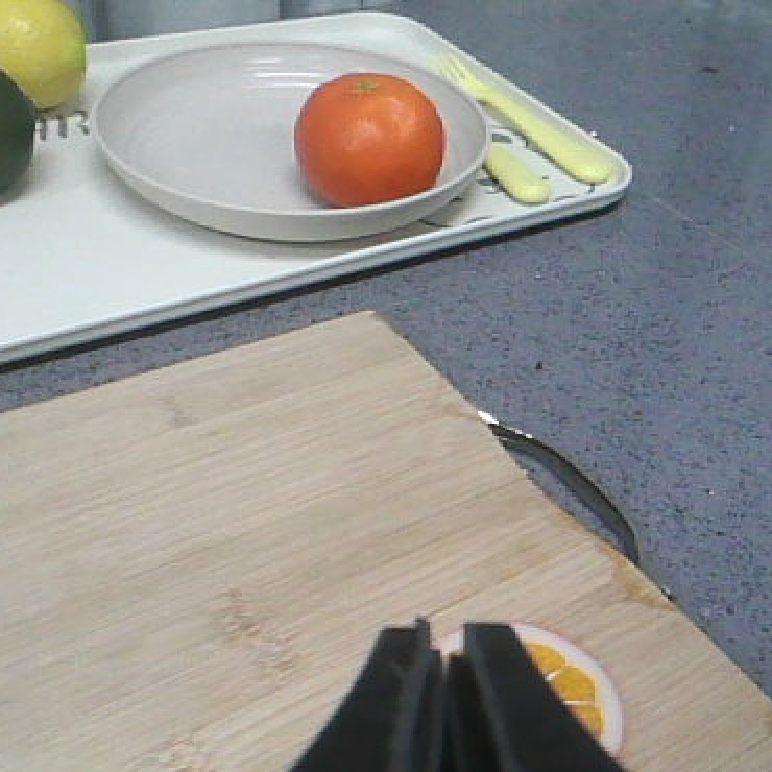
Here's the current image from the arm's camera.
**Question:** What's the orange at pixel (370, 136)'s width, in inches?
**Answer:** ~2.7 in

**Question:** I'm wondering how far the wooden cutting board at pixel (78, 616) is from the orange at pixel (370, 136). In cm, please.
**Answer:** ~26.2 cm

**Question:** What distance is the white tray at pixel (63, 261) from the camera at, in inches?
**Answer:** ~17.7 in

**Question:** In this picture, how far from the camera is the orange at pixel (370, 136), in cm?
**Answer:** ~46.1 cm

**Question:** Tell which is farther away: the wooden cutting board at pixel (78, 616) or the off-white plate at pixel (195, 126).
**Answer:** the off-white plate

